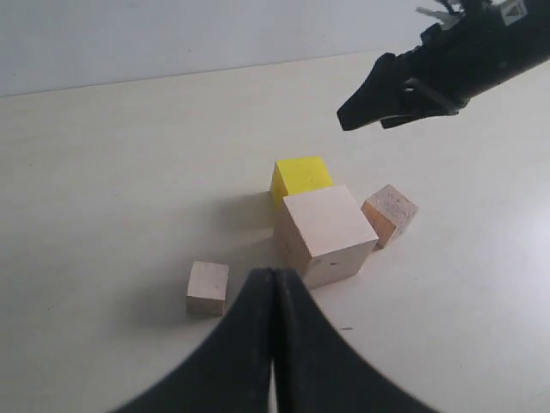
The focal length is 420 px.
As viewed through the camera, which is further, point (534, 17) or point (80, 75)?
point (80, 75)

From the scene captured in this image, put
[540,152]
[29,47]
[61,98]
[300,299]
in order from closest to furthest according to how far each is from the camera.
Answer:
[300,299], [29,47], [61,98], [540,152]

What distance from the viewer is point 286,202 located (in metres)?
0.458

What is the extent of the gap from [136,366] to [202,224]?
0.176m

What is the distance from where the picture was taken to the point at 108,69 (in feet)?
2.099

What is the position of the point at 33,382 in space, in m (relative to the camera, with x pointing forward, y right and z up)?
(0.393, -0.218, -0.159)

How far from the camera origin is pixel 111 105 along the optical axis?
2.061ft

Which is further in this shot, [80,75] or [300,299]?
[80,75]

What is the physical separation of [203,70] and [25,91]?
267 mm

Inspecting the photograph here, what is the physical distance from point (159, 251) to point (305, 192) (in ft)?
0.595

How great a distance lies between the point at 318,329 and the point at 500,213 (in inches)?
23.76

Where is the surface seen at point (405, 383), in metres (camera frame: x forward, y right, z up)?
(0.440, 0.132, -0.178)

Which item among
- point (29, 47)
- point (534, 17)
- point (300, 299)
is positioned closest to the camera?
point (300, 299)

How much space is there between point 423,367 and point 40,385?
0.370 metres

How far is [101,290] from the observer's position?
0.454 m

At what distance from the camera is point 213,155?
59.5 centimetres

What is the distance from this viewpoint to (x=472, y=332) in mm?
485

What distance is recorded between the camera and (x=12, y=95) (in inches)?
24.05

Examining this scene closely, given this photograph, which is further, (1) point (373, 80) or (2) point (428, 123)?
(2) point (428, 123)

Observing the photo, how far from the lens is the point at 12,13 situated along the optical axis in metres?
0.526

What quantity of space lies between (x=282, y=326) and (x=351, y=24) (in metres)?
0.762

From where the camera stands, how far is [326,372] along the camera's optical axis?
0.071m

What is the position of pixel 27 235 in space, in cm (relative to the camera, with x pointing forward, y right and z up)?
(48.1, -27.8, -3.2)
